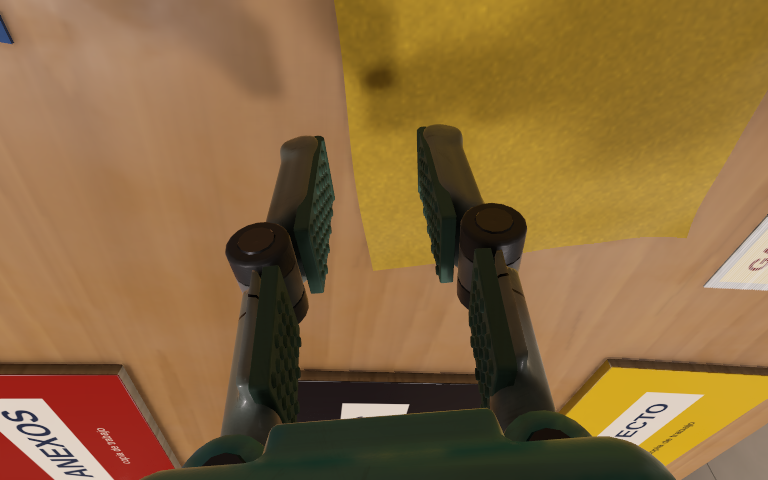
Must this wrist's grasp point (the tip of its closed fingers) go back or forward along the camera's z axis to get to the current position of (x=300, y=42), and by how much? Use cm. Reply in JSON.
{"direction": "forward", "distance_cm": 1.9}

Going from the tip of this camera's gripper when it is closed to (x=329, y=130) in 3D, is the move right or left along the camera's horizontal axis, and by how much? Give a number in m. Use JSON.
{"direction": "left", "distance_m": 0.019}

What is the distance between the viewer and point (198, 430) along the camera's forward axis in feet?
1.151

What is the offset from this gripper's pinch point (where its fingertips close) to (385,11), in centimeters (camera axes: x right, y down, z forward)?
(0.3, -6.0, 1.3)

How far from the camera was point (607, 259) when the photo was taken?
0.778 ft

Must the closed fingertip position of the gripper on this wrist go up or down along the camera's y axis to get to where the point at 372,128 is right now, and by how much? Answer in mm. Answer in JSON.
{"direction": "up", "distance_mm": 29}

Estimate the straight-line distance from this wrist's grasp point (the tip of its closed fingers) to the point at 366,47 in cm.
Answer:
5.5

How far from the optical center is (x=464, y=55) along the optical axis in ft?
0.523

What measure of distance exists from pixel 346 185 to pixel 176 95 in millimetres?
74

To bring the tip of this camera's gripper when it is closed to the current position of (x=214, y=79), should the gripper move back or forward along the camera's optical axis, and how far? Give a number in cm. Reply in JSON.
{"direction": "forward", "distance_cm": 2.7}

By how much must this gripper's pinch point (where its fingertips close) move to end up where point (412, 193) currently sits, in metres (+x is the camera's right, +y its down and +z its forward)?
(0.015, -0.006, 0.065)

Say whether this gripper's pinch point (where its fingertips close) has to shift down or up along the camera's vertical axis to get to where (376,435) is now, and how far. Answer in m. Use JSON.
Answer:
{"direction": "down", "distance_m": 0.041}

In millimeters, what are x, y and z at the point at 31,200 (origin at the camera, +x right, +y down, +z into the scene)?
(-153, -17, 195)

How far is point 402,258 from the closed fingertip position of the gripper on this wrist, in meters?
0.095

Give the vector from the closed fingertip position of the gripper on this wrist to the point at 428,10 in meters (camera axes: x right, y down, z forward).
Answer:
(0.017, -0.061, 0.013)

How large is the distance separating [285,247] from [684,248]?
0.223m

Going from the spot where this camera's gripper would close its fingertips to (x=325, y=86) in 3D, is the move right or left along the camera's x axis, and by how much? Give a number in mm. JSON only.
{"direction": "left", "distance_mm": 19}

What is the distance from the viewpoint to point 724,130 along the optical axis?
0.606 feet

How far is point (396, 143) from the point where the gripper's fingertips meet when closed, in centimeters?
5.3
